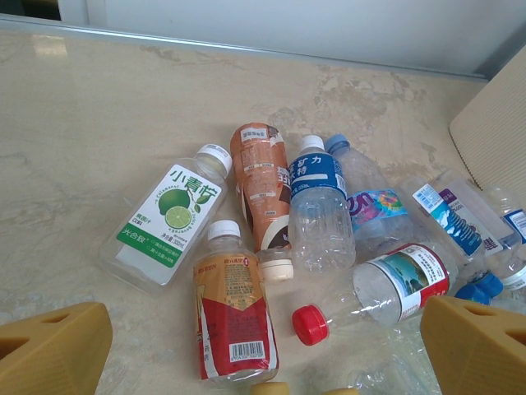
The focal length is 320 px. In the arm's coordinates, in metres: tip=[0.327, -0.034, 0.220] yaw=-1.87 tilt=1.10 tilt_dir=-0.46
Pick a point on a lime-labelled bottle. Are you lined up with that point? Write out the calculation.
Lime-labelled bottle: pixel (149, 246)
Spot straight below the gripper: (183, 380)
Gap right in the image ~ -0.045 m
Gap up in the image ~ 0.090 m
Image right, in the arm's axes = (cos(yaw), sin(yaw)) = (cos(-1.87), sin(-1.87)) = (-0.295, -0.956)
Image up, in the arm's axes = (-sin(yaw), cos(yaw)) = (0.956, -0.295)
Move = gap right * image right + gap up * image up = -0.045 * (-0.295, -0.956) + 0.090 * (0.956, -0.295) = (0.099, 0.016) m
Target = tip + move = (0.327, -0.034) + (0.099, 0.016) = (0.426, -0.018) m
Length of the move = sqrt(0.099**2 + 0.016**2) = 0.100 m
Lined up (within 0.02 m)? 0.100 >= 0.02, so no
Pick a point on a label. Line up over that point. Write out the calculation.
Label: pixel (165, 224)
Spot straight below the gripper: (183, 380)
Gap right in the image ~ -0.036 m
Gap up in the image ~ 0.112 m
Image right, in the arm's axes = (cos(yaw), sin(yaw)) = (cos(-1.87), sin(-1.87)) = (-0.295, -0.956)
Image up, in the arm's axes = (-sin(yaw), cos(yaw)) = (0.956, -0.295)
Move = gap right * image right + gap up * image up = -0.036 * (-0.295, -0.956) + 0.112 * (0.956, -0.295) = (0.118, 0.001) m
Target = tip + move = (0.327, -0.034) + (0.118, 0.001) = (0.445, -0.033) m
Length of the move = sqrt(0.118**2 + 0.001**2) = 0.118 m
Lined up before the move (within 0.02 m)? 0.118 >= 0.02, so no
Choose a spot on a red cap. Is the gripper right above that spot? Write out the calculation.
Red cap: pixel (309, 322)
Spot straight below the gripper: (183, 380)
Gap right in the image ~ 0.097 m
Gap up in the image ~ 0.043 m
Image right, in the arm's axes = (cos(yaw), sin(yaw)) = (cos(-1.87), sin(-1.87)) = (-0.295, -0.956)
Image up, in the arm's axes = (-sin(yaw), cos(yaw)) = (0.956, -0.295)
Move = gap right * image right + gap up * image up = 0.097 * (-0.295, -0.956) + 0.043 * (0.956, -0.295) = (0.012, -0.105) m
Target = tip + move = (0.327, -0.034) + (0.012, -0.105) = (0.339, -0.139) m
Length of the move = sqrt(0.012**2 + (-0.105)**2) = 0.106 m
Lined up (within 0.02 m)? 0.106 >= 0.02, so no
